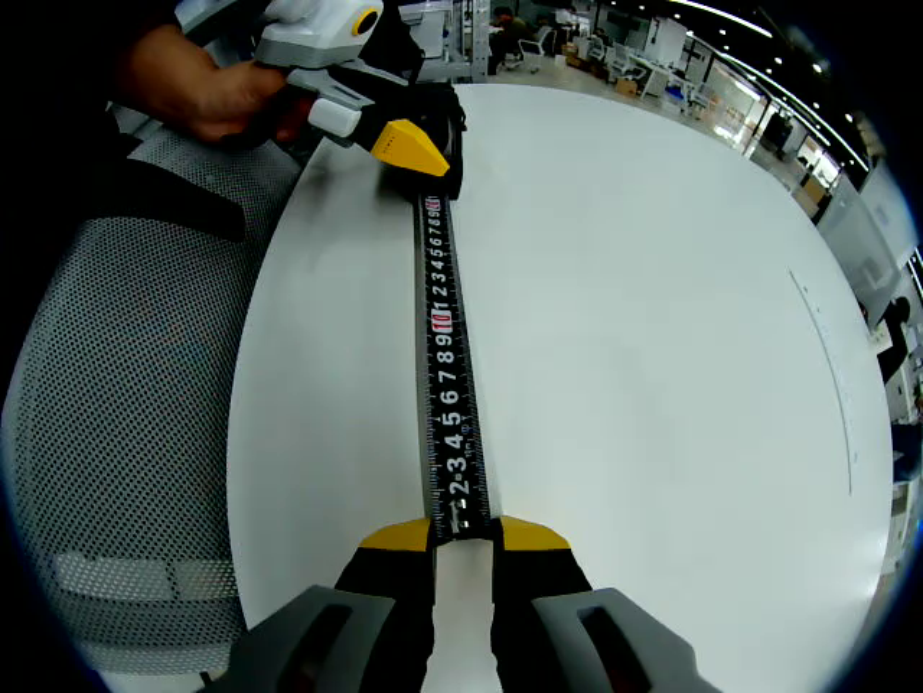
the black tape measure @ x=459, y=506 aperture needed: 1 in.
the black tape measure @ x=459, y=506 distance to camera: 4 in.
